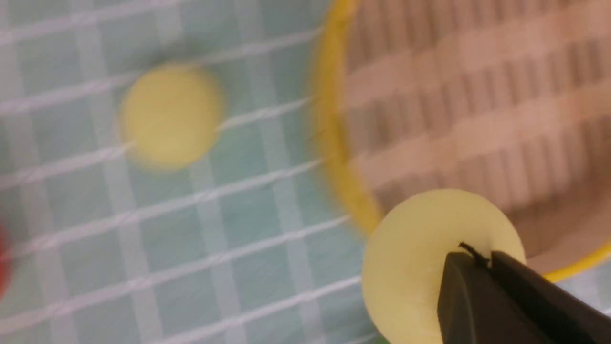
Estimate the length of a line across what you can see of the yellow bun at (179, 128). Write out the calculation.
Physical size ≈ 5.6 cm
Edge pixels: (149, 72), (196, 160)
Size in pixels = sqrt((196 - 149)^2 + (160 - 72)^2) = 100 px
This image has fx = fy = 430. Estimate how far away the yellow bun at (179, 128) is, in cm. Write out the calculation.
Distance = focal length * physical size / size in pixels = 430 * 5.6 / 100 = 24.1 cm
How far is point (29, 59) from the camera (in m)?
0.263
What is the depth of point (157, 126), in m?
0.242
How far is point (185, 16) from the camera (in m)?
0.269
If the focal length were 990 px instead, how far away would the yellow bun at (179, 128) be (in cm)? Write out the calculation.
Distance = focal length * physical size / size in pixels = 990 * 5.6 / 100 = 55.4 cm
